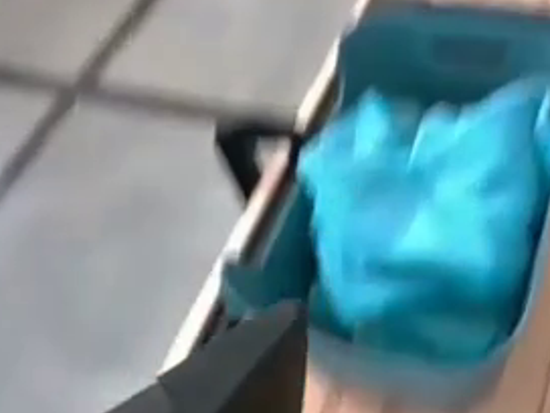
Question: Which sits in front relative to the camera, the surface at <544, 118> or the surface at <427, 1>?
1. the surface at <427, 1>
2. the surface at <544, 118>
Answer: 2.

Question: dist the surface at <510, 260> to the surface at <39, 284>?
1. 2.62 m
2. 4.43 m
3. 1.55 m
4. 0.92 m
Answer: 3.

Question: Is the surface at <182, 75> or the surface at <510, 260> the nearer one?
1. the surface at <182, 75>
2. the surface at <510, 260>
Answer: 2.

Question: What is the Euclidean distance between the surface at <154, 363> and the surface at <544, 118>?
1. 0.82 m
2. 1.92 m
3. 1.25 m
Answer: 3.

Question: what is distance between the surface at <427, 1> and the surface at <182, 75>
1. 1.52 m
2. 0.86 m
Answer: 1.

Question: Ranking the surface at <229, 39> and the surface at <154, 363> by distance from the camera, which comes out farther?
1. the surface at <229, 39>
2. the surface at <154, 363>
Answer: 1.

